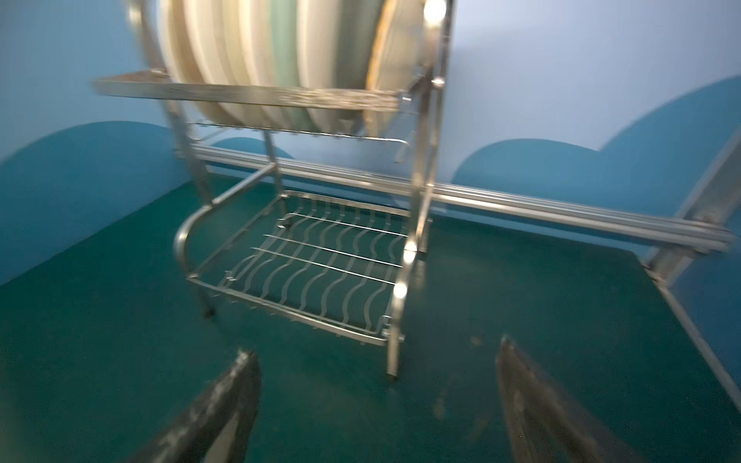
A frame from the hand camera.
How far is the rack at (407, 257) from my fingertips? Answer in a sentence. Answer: The rack at (407, 257) is located 21.0 centimetres from the end effector's fingertips.
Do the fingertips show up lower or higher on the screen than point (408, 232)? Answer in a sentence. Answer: The fingertips are lower in the image.
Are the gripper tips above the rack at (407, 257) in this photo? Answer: No.
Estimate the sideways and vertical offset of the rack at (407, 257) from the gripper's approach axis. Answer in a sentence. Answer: The alignment correction needed for the rack at (407, 257) in gripper coordinates is 4.1 centimetres right and 8.5 centimetres down.
